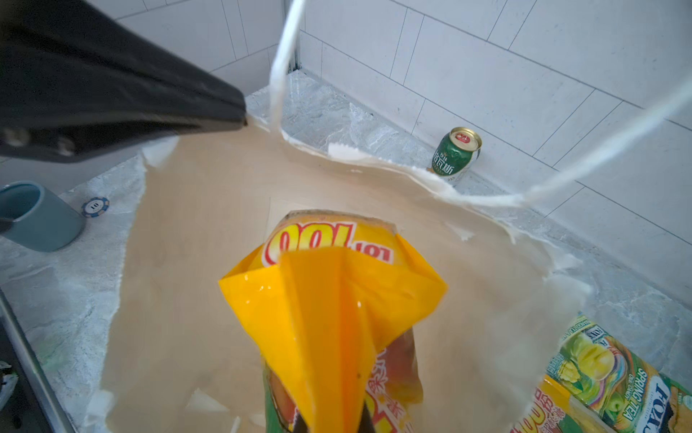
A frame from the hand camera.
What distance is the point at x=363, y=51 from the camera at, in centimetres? Maybe 56.7 centimetres.
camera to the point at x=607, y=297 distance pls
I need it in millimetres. Estimated at 411 millimetres.
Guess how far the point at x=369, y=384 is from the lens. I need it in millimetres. The camera is 90 millimetres from the point at x=369, y=384.
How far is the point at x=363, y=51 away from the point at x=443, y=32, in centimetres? Roughly 19.0 centimetres.
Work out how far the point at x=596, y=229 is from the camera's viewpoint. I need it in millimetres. About 459 millimetres from the camera.
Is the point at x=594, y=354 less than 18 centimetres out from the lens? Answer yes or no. no
